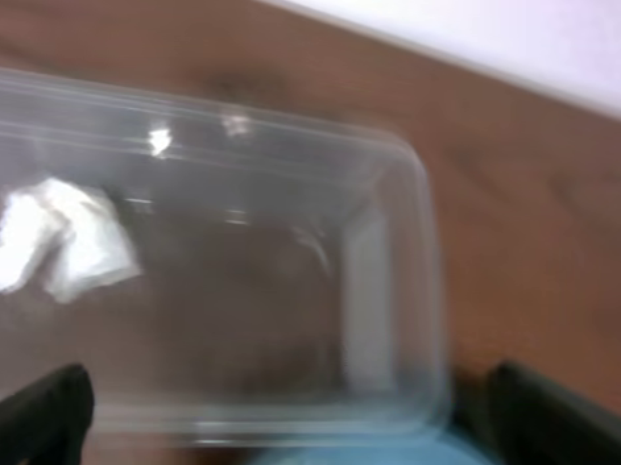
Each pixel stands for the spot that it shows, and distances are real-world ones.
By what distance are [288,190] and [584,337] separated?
0.804 feet

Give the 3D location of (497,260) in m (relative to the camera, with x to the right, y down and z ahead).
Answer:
(0.139, 0.021, 0.325)

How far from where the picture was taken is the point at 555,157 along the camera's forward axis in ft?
1.24

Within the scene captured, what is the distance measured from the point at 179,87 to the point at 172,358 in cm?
18.4

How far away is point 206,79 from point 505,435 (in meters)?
0.29

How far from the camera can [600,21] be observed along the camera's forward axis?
1.115 ft

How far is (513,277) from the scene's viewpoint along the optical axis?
32.4 centimetres

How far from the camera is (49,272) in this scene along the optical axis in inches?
9.14

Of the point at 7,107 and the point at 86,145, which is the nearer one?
the point at 7,107

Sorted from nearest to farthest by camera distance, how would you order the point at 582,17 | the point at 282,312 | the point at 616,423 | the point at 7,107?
the point at 616,423 < the point at 7,107 < the point at 282,312 < the point at 582,17

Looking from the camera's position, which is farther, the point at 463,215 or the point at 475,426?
the point at 463,215

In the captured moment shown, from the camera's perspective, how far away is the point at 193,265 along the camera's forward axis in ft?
0.85

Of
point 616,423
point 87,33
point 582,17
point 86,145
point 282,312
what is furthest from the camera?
point 582,17

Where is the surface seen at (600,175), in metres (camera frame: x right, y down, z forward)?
(0.254, -0.050, 0.385)

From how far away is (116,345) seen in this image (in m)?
0.23

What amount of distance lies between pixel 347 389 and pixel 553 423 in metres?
0.20

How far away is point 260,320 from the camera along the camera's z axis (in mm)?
260

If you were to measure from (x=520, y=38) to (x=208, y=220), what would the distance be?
29.9 cm

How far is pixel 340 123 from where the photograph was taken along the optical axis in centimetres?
32.5

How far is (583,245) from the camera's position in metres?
0.35

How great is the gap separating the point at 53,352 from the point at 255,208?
5.58 inches

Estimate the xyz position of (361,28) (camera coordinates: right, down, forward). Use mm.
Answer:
(43, -173, 364)
